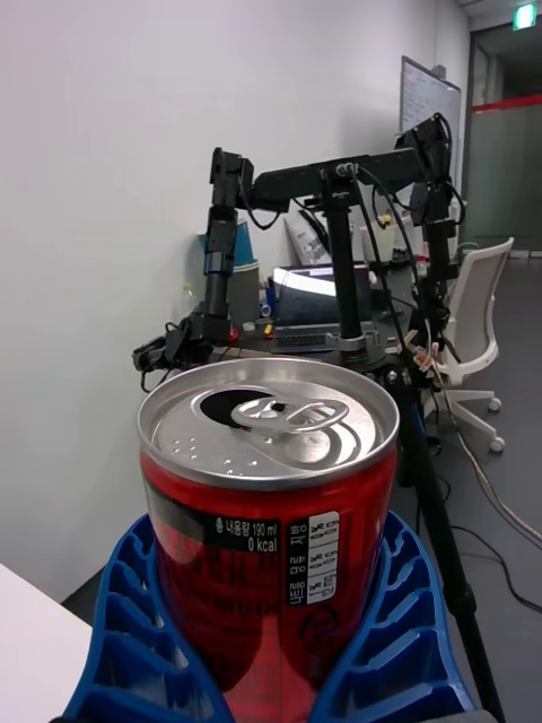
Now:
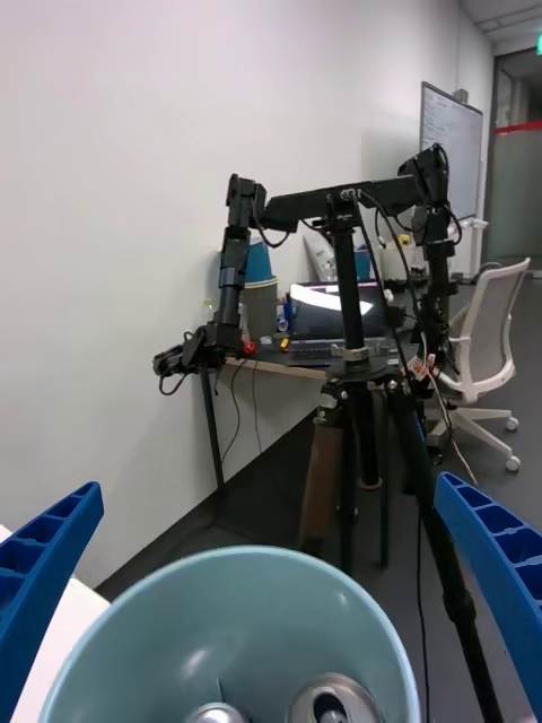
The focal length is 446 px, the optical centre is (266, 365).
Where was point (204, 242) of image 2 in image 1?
[182, 225]
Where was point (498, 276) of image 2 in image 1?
[482, 257]
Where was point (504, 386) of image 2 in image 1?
[487, 368]
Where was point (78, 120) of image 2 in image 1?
[40, 92]
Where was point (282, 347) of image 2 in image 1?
[266, 333]
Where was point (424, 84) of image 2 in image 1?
[404, 58]
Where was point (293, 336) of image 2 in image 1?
[276, 322]
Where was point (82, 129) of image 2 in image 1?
[46, 102]
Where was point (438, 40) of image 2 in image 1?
[416, 12]
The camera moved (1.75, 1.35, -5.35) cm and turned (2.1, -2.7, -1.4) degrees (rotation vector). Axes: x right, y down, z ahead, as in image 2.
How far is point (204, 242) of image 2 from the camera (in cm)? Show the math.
Match in image 1: (182, 225)
Lens distortion: small
Without the rotation = (182, 225) rotated by (-2.1, 2.7, 1.4) degrees = (208, 242)
Disparity in x = 208 − 204 = 4 px, too small to triangulate
Depth ≈ 176.3 cm
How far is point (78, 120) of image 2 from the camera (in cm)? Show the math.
Match in image 1: (40, 92)
Lens distortion: small
Without the rotation = (40, 92) rotated by (-2.1, 2.7, 1.4) degrees = (76, 115)
Disparity in y = 115 − 120 = -5 px, too small to triangulate
Depth ≈ 128.8 cm
